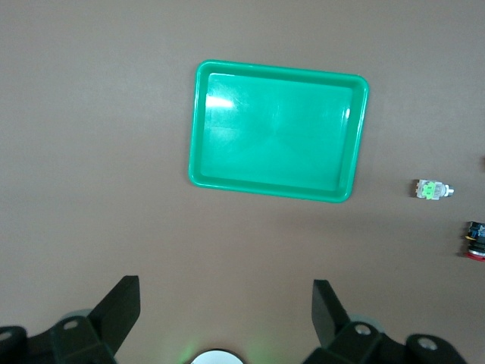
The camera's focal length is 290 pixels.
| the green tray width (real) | 0.335 m |
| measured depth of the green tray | 0.608 m |
